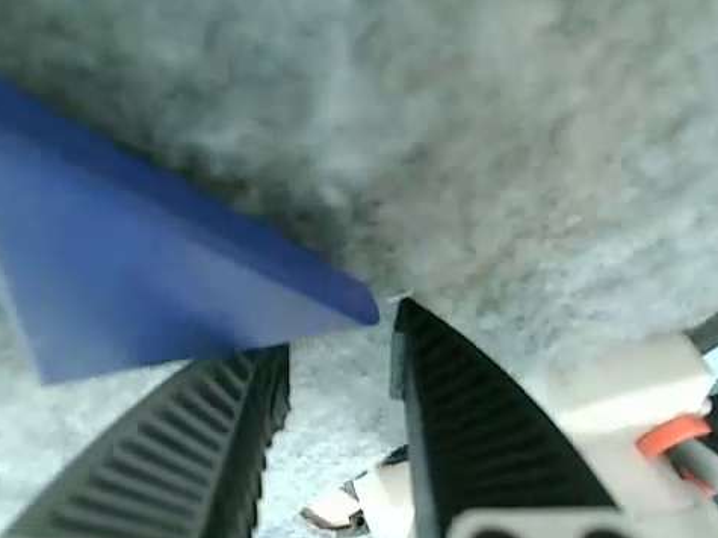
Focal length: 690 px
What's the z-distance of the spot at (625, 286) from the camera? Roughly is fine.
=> Roughly 18 cm from the viewpoint.
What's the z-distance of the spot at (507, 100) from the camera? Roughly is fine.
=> Roughly 10 cm from the viewpoint.
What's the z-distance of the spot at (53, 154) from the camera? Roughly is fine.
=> Roughly 7 cm from the viewpoint.
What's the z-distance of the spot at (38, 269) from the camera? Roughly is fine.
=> Roughly 8 cm from the viewpoint.
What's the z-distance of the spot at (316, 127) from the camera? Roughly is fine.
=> Roughly 9 cm from the viewpoint.
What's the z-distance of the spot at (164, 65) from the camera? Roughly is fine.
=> Roughly 7 cm from the viewpoint.
